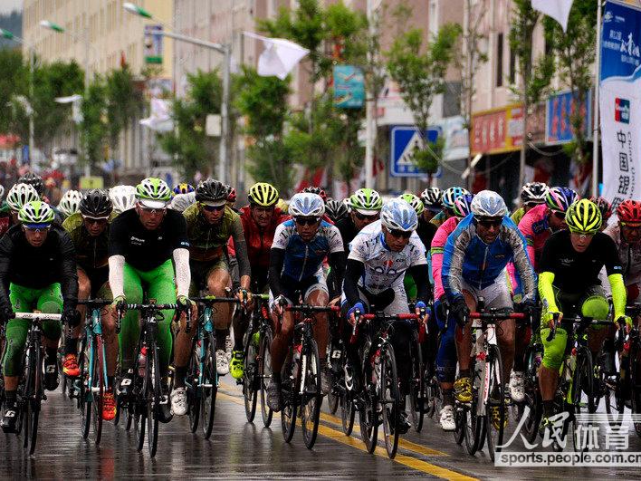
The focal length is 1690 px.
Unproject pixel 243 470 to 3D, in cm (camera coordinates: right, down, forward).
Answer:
(-52, 156, 1144)

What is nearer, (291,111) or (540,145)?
(540,145)

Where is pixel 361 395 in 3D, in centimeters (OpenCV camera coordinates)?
(32, 119, 1300)

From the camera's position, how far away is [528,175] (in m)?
40.3

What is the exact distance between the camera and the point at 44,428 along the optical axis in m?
14.2

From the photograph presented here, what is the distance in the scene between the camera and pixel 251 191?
15.7 meters

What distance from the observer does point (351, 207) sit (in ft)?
52.3

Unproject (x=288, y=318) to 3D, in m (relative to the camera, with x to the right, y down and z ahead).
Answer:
(-0.26, 0.62, 13.56)

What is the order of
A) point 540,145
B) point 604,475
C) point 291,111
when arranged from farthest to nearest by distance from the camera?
point 291,111 → point 540,145 → point 604,475

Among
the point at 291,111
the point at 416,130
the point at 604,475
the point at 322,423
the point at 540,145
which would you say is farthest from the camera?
the point at 291,111

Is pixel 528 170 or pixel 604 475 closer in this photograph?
pixel 604 475

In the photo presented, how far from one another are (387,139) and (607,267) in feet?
131

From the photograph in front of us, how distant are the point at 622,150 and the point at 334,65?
26320mm

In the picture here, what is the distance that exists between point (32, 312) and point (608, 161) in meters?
10.6

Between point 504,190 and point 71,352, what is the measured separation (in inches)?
1191

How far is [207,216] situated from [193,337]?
54.2 inches

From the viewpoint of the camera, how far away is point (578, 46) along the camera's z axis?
1293 inches

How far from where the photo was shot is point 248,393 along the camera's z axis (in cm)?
1498

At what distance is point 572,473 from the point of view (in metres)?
11.6

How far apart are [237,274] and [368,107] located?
2629cm

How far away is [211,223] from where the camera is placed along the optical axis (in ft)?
49.2

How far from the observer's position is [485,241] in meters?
12.9

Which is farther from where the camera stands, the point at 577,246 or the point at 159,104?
the point at 159,104
